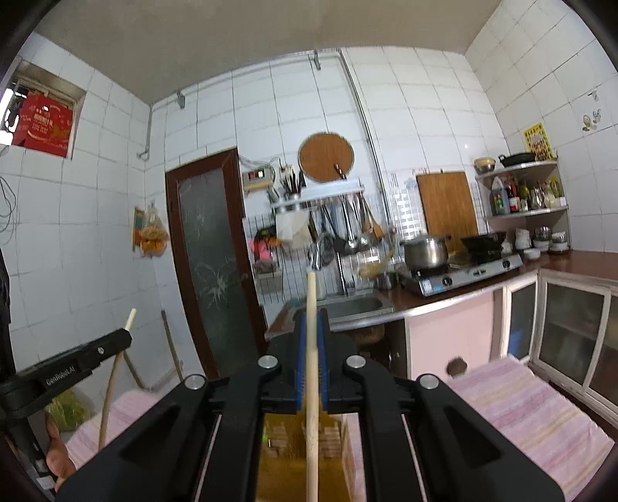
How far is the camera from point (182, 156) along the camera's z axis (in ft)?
5.179

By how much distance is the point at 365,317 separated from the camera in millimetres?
974

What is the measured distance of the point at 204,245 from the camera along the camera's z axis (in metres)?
1.619

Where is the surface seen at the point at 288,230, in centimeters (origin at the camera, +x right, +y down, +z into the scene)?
(-12.6, -13.6, 137.8)

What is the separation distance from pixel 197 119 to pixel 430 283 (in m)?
1.996

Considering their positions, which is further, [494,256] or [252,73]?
[252,73]

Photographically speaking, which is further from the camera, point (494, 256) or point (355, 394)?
point (494, 256)

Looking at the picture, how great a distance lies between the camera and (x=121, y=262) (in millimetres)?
1283

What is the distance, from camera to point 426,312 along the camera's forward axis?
3.157ft

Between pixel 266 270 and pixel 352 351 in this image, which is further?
pixel 266 270

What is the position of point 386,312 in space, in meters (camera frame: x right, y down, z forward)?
(0.332, 0.254, 0.972)

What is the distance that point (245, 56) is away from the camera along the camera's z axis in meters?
1.381

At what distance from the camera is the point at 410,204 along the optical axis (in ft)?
4.856

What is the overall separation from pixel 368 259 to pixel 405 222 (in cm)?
35.7

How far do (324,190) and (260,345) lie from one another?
1.164 metres

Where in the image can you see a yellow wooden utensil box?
(286,460)

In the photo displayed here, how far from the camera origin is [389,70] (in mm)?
1441

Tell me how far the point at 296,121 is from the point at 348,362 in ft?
5.716
